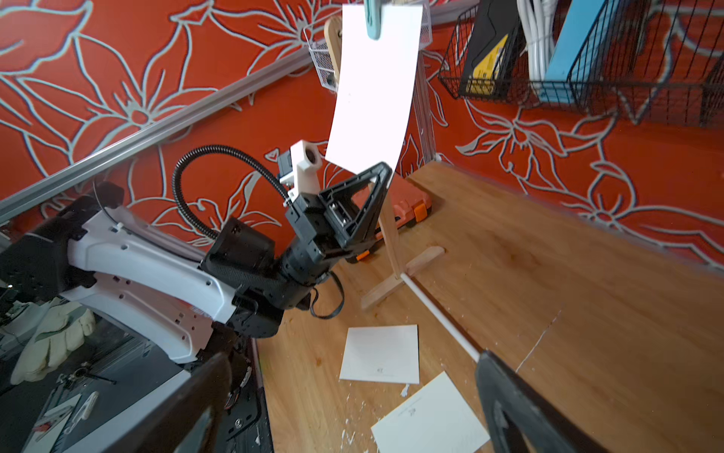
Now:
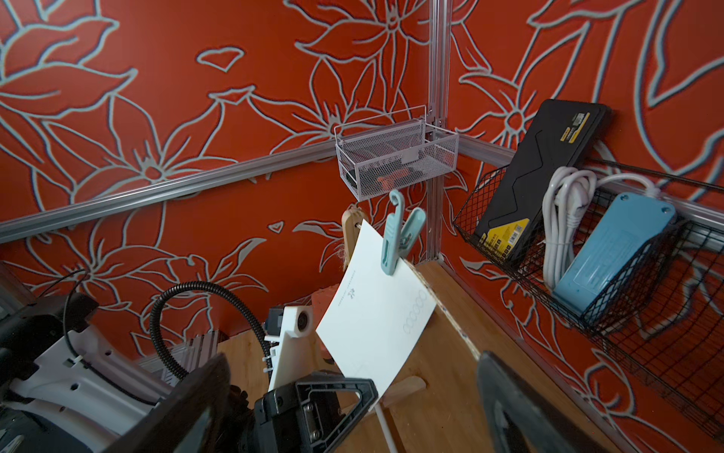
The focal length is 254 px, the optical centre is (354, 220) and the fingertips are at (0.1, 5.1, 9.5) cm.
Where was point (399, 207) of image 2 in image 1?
out of view
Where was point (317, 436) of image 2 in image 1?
[347, 221]
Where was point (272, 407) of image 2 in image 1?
[301, 205]
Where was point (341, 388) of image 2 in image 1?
[358, 179]
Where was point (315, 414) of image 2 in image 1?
[341, 210]
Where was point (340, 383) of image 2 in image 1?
[356, 176]
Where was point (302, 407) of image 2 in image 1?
[328, 206]
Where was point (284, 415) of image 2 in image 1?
[314, 213]
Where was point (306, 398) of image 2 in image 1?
[329, 199]
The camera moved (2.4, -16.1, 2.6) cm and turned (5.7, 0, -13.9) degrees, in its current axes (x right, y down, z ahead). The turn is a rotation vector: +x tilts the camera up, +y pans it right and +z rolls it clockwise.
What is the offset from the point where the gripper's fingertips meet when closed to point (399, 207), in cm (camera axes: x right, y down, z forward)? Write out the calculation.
In image 1: out of view, so can't triangulate
Depth ≈ 16.4 cm
Right of the camera = (x - centre x) * depth / focal length = (399 - 354) * 16.4 / 254 = 2.9 cm
Down from the camera = (y - centre y) * depth / focal length = (207 - 220) * 16.4 / 254 = -0.8 cm
Offset = (right, down, depth) - fingertips = (2.9, -0.8, 16.4) - (0.1, 5.1, 9.5) = (2.8, -5.9, 6.9) cm
Is that point where the fingertips would close? no
